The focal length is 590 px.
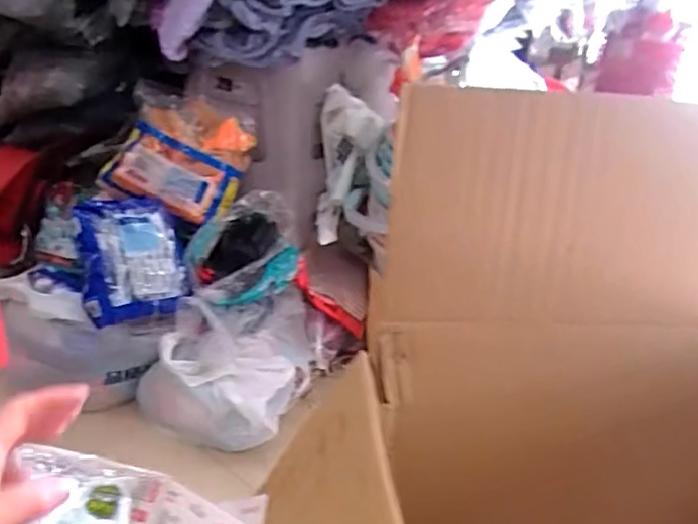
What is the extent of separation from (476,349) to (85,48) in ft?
3.90

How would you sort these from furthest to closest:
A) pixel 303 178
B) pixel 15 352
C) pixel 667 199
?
pixel 303 178 → pixel 15 352 → pixel 667 199

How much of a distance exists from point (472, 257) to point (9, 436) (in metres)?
0.39

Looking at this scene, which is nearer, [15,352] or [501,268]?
[501,268]

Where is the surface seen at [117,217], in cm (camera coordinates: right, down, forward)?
(-41.2, -8.0, 105.1)

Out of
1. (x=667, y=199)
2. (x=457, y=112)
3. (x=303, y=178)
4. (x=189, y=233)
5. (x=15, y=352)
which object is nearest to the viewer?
(x=457, y=112)

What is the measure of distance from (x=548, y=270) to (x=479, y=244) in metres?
0.07

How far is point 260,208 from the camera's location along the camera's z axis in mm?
1144

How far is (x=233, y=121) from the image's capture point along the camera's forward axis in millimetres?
1144

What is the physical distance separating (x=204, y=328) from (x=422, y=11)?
2.680ft

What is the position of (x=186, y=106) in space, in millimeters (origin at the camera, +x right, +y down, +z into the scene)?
(-312, -300, 1137)

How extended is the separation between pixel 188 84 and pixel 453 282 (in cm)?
88.1

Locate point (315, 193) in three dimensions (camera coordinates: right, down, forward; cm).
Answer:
(-7.5, -15.3, 132.5)

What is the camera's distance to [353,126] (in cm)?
124.8

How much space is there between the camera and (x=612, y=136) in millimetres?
519

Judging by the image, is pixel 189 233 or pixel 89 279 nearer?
pixel 89 279

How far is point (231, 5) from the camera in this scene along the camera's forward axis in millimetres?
1084

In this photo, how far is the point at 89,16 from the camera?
50.28 inches

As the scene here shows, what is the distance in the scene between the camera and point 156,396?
1064 mm

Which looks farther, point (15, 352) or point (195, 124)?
point (195, 124)

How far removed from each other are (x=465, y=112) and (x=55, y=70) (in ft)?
3.67

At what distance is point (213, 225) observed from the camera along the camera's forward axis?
1149 mm

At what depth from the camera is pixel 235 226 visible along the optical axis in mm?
1150
